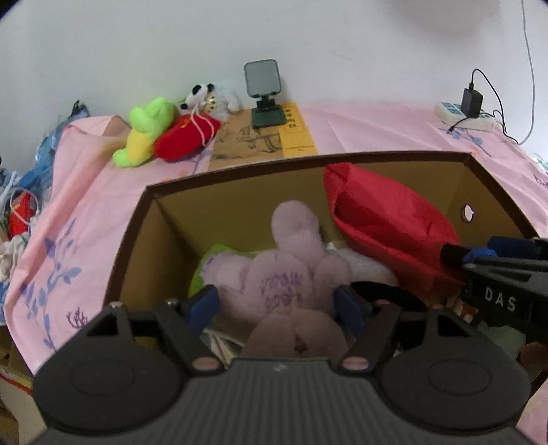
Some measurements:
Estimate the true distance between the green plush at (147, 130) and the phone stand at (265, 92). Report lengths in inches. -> 9.5 inches
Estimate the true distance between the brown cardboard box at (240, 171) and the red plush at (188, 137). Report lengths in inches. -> 12.0 inches
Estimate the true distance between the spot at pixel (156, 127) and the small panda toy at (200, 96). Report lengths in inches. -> 4.5 inches
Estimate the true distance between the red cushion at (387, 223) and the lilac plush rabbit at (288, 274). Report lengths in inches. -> 3.1 inches
